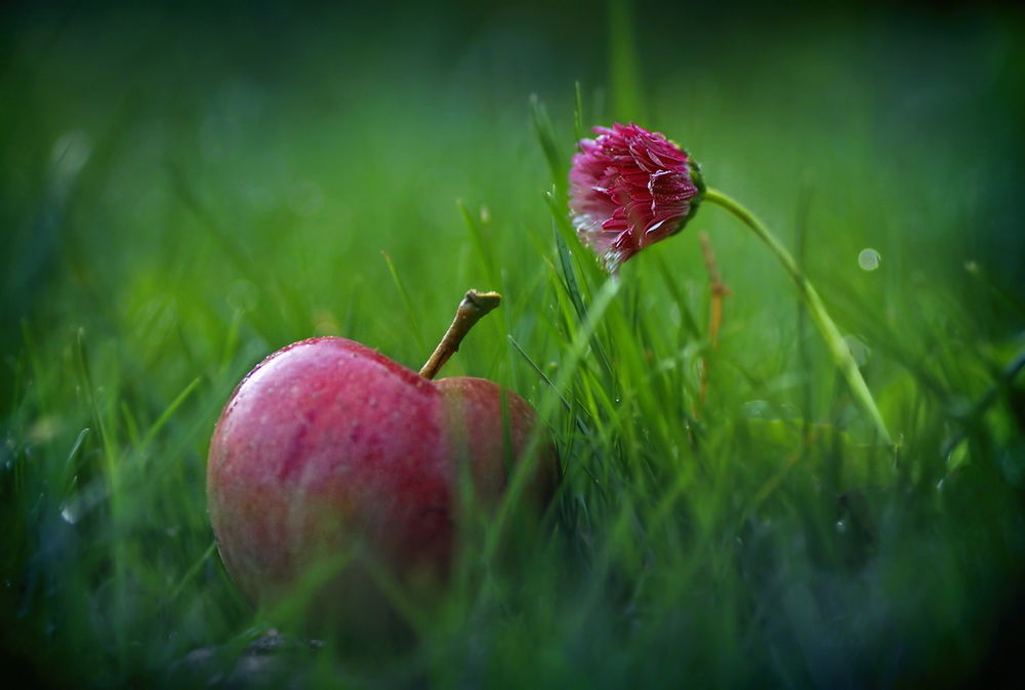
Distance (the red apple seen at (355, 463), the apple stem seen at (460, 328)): 4.0 cm
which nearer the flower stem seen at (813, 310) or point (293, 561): point (293, 561)
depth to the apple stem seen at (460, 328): 26.5 cm
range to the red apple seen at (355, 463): 24.0 cm
